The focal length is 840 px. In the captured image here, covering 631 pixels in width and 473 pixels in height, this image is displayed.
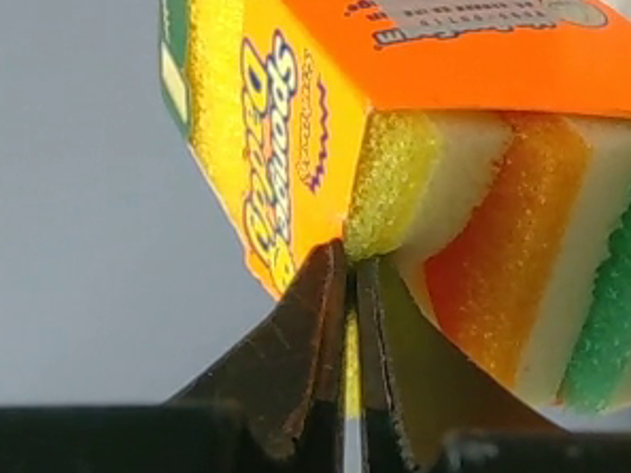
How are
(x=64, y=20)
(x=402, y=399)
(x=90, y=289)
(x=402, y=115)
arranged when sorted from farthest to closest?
1. (x=90, y=289)
2. (x=64, y=20)
3. (x=402, y=115)
4. (x=402, y=399)

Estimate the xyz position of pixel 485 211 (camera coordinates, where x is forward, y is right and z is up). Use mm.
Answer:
(137, 28, 4)

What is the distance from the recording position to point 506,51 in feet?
0.46

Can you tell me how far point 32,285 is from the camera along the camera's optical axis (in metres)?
0.64

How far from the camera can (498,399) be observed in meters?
0.08

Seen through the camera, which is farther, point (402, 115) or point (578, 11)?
point (578, 11)

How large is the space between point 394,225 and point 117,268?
1.712 ft

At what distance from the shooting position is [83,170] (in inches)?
21.30

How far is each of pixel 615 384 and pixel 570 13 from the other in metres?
0.07

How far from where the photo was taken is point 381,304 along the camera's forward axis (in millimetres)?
115

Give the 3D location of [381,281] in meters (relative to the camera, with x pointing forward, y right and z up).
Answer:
(0.127, 0.010, -0.007)

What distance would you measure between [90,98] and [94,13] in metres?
0.06

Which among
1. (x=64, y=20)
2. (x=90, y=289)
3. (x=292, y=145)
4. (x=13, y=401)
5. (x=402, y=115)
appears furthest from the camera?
(x=13, y=401)

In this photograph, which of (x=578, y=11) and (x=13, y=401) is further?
(x=13, y=401)

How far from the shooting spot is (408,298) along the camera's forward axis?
0.12 meters

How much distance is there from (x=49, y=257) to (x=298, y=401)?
563mm

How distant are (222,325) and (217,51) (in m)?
0.55

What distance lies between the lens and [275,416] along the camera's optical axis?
0.260ft

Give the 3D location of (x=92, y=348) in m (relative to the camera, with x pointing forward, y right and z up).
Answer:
(0.723, -0.187, -0.094)

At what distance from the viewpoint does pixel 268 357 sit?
0.318ft

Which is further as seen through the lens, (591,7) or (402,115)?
(591,7)

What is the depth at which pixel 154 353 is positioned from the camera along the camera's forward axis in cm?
73.8

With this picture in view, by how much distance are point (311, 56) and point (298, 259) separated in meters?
0.04
